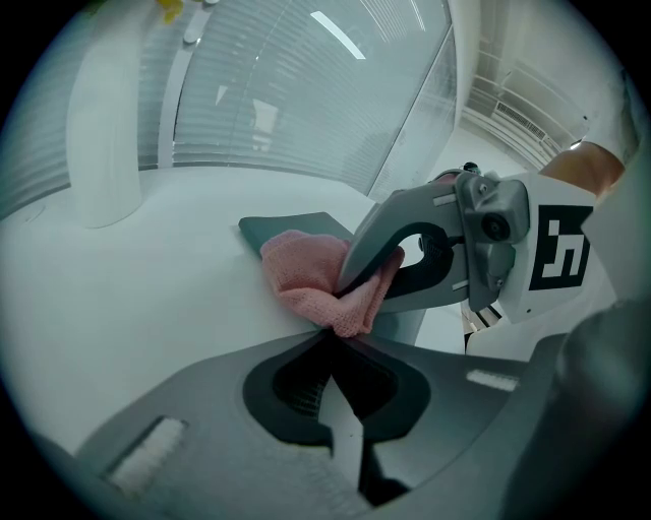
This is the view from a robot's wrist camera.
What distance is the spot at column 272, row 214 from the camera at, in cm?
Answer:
~23.5 cm
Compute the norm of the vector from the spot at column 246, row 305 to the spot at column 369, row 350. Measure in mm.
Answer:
~98 mm
